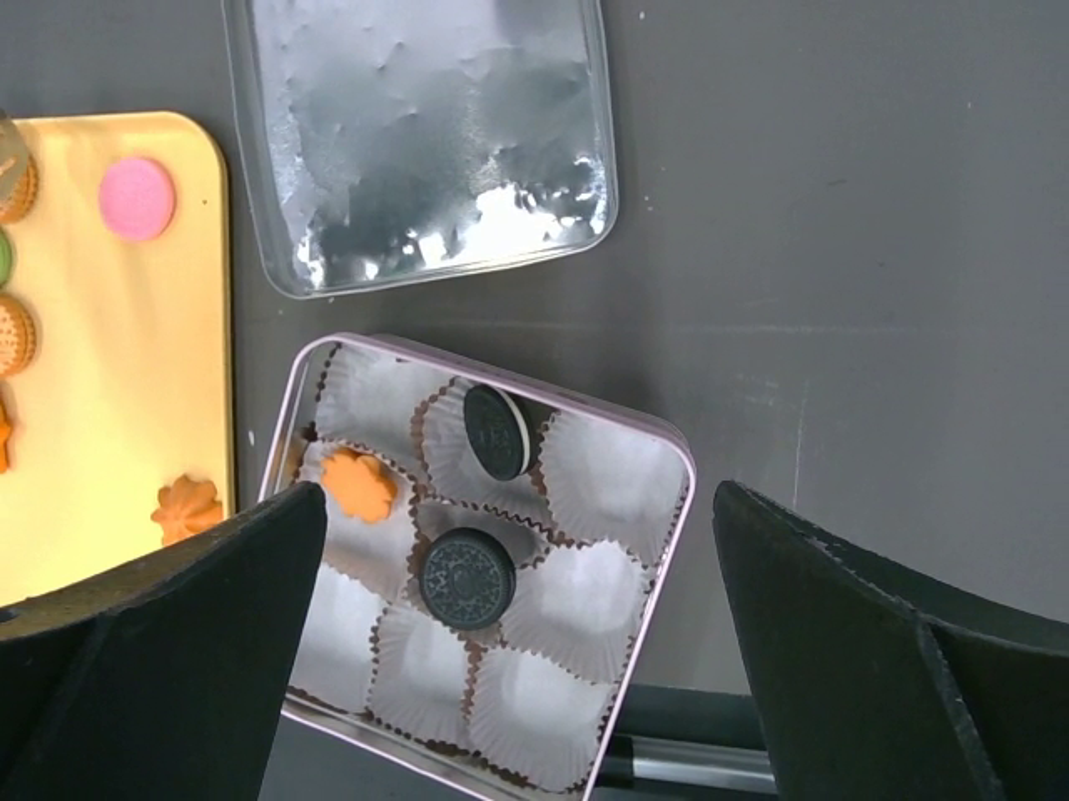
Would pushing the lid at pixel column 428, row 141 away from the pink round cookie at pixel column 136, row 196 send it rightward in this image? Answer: yes
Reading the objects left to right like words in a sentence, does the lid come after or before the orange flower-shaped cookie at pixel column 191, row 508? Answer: after
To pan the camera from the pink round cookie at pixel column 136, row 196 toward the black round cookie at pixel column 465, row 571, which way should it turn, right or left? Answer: right
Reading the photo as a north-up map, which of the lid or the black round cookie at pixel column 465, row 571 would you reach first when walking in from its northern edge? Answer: the lid
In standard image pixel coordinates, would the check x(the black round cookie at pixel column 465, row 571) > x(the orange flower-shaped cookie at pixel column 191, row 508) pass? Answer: yes
